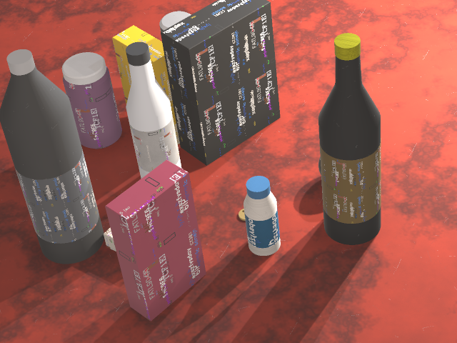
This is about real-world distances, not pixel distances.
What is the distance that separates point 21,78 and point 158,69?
0.27 metres

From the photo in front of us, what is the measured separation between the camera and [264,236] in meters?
1.34

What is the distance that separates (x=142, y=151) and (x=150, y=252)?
0.23 m

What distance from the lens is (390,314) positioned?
50.10 inches

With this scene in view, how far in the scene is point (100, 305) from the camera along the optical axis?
1.33m

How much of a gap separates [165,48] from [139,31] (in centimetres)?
9.0

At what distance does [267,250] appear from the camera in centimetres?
135.9

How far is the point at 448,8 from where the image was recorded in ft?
5.71

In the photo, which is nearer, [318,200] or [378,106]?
[318,200]

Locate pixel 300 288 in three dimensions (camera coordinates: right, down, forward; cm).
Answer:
(9.2, 14.9, 131.8)

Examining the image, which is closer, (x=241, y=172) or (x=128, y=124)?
(x=241, y=172)

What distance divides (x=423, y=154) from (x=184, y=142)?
13.67 inches

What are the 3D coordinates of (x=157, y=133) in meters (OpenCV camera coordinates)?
(-0.096, -0.052, 1.402)

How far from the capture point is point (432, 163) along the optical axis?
4.802ft

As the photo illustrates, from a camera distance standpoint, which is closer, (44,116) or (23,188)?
(44,116)

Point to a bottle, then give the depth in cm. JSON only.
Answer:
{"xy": [149, 113], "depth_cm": 138.0}

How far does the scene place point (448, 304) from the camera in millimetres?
1274

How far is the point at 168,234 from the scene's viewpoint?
125.2cm
